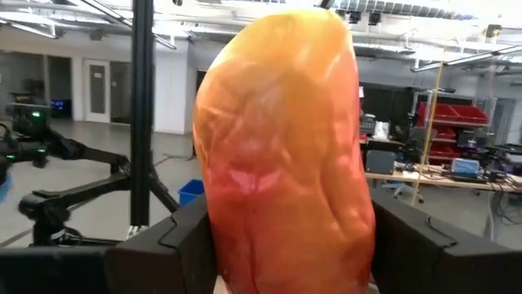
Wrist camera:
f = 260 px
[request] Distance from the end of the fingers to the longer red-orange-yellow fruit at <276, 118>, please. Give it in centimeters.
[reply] ~5.0cm
